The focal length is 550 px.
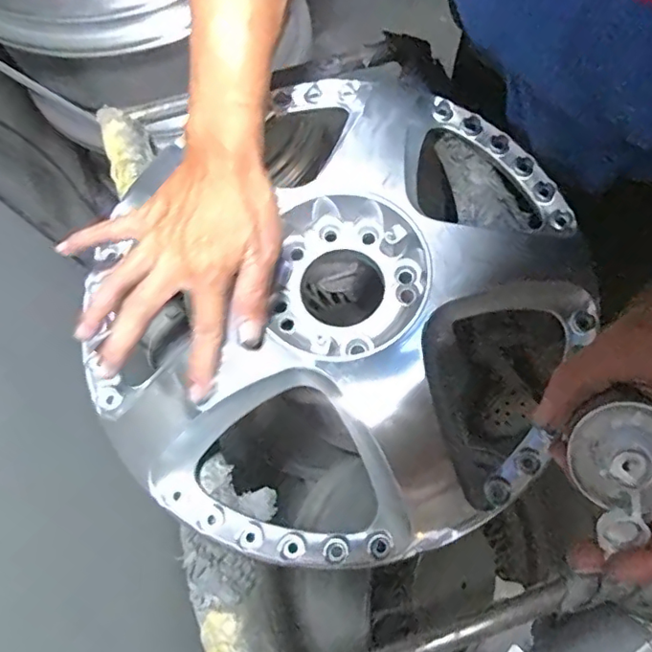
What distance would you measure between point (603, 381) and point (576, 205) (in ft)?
0.83

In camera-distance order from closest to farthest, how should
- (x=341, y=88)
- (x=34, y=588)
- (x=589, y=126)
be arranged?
(x=589, y=126), (x=341, y=88), (x=34, y=588)

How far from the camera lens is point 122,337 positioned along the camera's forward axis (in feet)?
1.35

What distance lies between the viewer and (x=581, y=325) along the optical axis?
0.45 meters

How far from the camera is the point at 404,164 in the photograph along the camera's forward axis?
1.534ft

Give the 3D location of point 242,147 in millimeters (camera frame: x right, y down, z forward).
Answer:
(-57, -127, 395)

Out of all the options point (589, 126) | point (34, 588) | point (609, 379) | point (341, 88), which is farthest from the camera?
point (34, 588)

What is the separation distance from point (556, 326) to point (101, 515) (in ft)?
2.21

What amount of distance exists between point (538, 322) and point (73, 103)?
2.496 ft

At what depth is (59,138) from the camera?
1244 mm

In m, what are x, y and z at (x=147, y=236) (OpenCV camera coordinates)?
(-0.127, -0.067, 0.420)

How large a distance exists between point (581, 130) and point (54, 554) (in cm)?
80.9

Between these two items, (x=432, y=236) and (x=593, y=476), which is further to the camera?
(x=432, y=236)

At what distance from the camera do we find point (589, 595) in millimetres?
404

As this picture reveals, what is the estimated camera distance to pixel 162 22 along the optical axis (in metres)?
0.72

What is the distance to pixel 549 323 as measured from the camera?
47.5 cm

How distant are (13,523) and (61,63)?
595mm

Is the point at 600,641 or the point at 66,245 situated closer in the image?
the point at 600,641

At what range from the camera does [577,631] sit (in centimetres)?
38.4

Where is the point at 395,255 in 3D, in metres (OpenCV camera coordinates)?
(0.063, -0.063, 0.479)

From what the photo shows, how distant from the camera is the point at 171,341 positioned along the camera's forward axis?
0.51 metres

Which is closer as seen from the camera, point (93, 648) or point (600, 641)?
point (600, 641)

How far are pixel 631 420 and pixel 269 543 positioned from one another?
0.28 meters
